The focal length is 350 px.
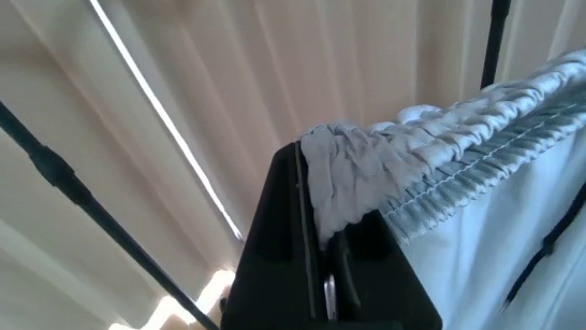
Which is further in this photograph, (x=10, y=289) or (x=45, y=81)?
(x=10, y=289)

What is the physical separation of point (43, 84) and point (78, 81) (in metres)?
0.056

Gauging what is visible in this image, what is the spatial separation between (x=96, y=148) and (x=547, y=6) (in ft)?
3.950

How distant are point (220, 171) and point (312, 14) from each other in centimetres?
40.6

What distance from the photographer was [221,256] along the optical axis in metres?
1.012

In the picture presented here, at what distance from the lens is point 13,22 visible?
53.8 centimetres

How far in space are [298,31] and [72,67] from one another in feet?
1.420

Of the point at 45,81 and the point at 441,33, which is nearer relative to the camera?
the point at 45,81

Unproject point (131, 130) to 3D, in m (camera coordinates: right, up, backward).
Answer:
(-0.332, 0.071, -0.702)

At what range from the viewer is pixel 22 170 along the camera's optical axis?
65.6 centimetres

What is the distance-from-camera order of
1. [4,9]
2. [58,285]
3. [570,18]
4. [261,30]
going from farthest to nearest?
[570,18]
[58,285]
[261,30]
[4,9]

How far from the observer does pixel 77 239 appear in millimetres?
799

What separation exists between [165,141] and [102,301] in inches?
21.17

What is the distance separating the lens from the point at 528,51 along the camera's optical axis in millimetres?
1042

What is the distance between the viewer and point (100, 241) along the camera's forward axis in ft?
2.714

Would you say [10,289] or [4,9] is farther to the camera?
[10,289]

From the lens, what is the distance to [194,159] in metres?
0.778

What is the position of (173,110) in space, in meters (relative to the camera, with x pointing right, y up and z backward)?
(-0.241, 0.111, -0.692)

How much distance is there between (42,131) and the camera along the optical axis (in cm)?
61.2

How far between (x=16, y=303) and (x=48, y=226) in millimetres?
262

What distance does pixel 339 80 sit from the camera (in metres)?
0.814

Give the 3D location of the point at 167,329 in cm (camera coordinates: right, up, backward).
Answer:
(-39.4, -51.6, -106.9)

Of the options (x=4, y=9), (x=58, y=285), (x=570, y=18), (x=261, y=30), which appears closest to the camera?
(x=4, y=9)
